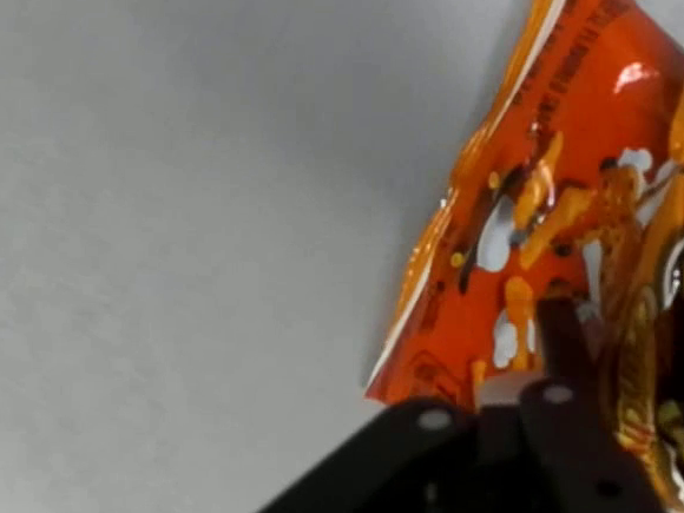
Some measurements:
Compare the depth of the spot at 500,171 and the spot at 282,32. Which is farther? the spot at 282,32
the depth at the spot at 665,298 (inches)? about 5.7 inches
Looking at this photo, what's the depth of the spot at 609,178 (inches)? about 6.3 inches
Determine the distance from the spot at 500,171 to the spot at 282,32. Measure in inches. about 2.5 inches
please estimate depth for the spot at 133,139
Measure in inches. about 8.3 inches
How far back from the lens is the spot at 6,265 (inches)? about 8.8 inches
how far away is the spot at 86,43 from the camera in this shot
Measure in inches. about 8.1 inches
